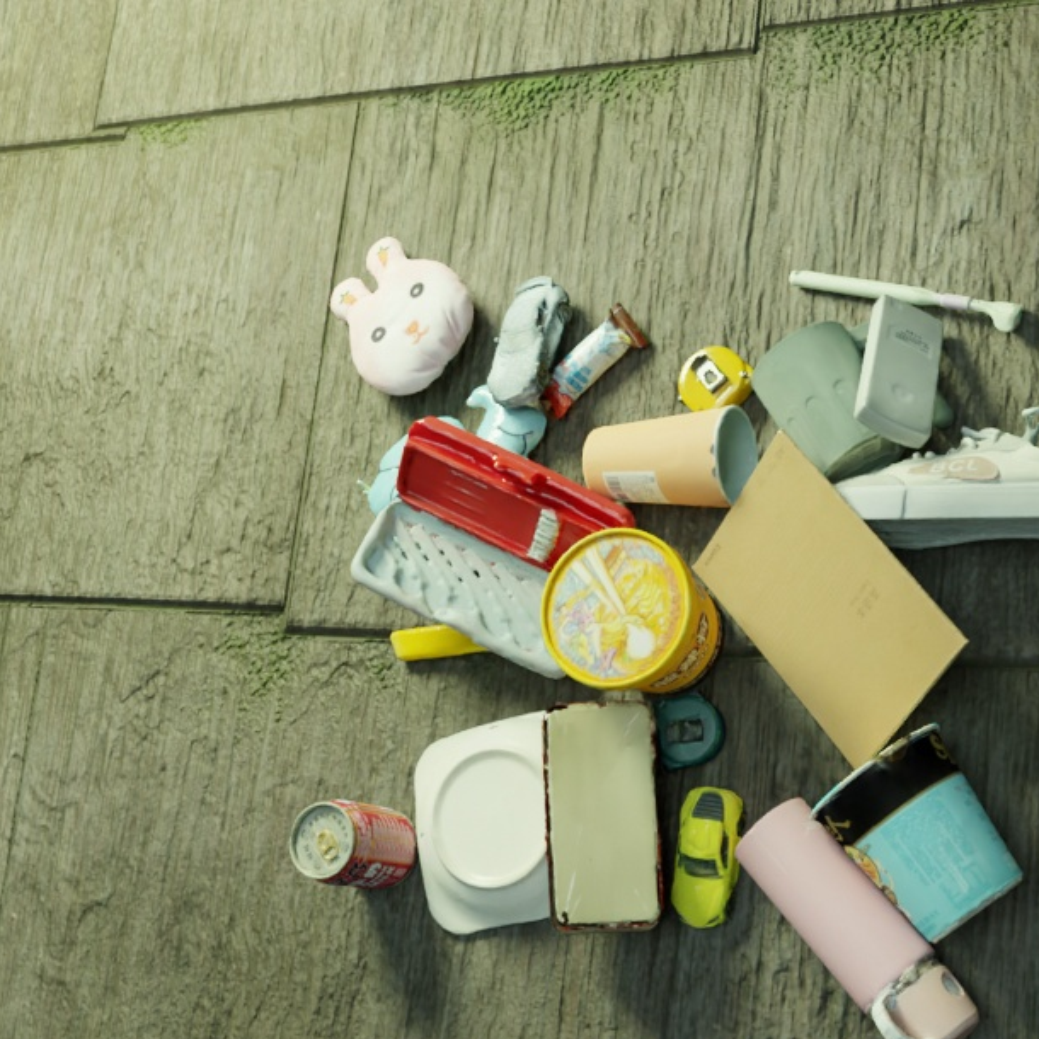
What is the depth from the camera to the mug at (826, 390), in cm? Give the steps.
Edges: (796, 330), (852, 477)
True size across the view ≈ 11.8 cm
Size in pixels = sqrt((852 - 796)^2 + (477 - 330)^2) = 157 px
Focal length ≈ 1560 px
Depth = focal length * true size / size in pixels = 1560 * 11.8 / 157 = 117.2 cm
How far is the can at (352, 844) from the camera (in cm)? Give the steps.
Edges: (288, 844), (416, 844)
True size across the view ≈ 10.2 cm
Size in pixels = 416 - 288 = 128 px
Depth = focal length * true size / size in pixels = 1560 * 10.2 / 128 = 124.3 cm
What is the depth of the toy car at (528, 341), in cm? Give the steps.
Edges: (549, 277), (506, 406)
True size across the view ≈ 11.3 cm
Size in pixels = sqrt((549 - 506)^2 + (406 - 277)^2) = 136 px
Depth = focal length * true size / size in pixels = 1560 * 11.3 / 136 = 129.6 cm
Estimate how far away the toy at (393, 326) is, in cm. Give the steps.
Edges: (450, 267), (358, 374)
True size across the view ≈ 12.3 cm
Size in pixels = sqrt((450 - 358)^2 + (374 - 267)^2) = 141 px
Depth = focal length * true size / size in pixels = 1560 * 12.3 / 141 = 136.1 cm
